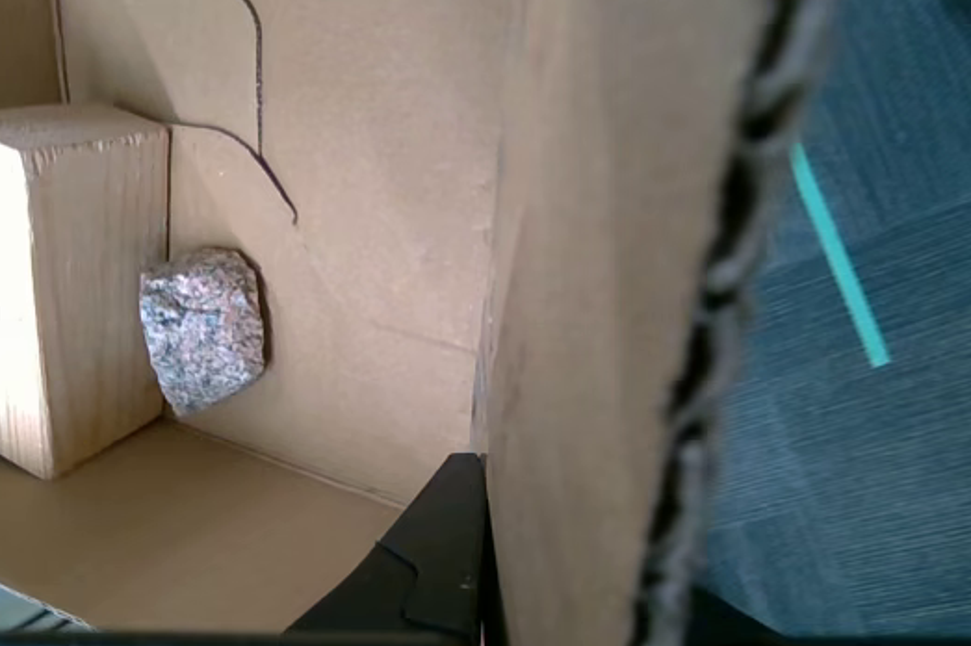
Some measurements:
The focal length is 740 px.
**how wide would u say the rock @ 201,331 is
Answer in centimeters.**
To fit around the rock @ 201,331, the fingers should spread 4.2 cm.

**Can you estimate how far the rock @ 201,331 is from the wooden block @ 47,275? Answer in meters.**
The wooden block @ 47,275 and the rock @ 201,331 sit about 0.050 m from each other.

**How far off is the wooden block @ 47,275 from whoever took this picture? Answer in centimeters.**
The distance between the lens and the wooden block @ 47,275 is 22.1 cm.

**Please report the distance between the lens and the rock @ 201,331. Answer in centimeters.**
The camera sees the rock @ 201,331 at a depth of 24.8 cm.

